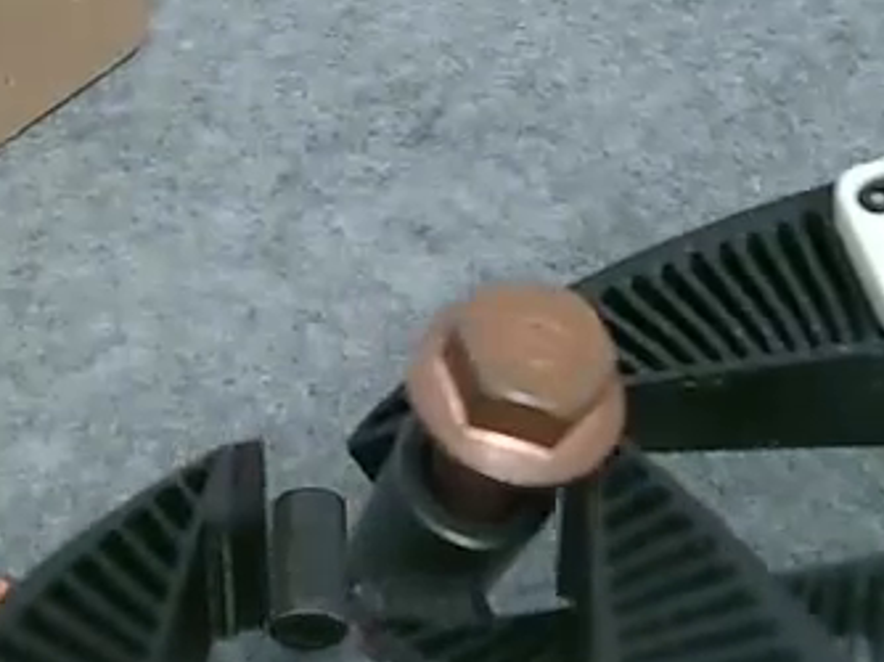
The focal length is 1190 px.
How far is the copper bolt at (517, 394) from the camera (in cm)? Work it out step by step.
Physical size ~ 2.0 cm
Edge pixels: (487, 289), (545, 487)
Size in pixels = sqrt((545 - 487)**2 + (487 - 289)**2) = 206 px
Distance = focal length * physical size / size in pixels = 1190 * 2.0 / 206 = 11.6 cm
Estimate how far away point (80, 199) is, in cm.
36.9
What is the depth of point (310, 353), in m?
0.34
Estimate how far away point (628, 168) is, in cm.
41.9
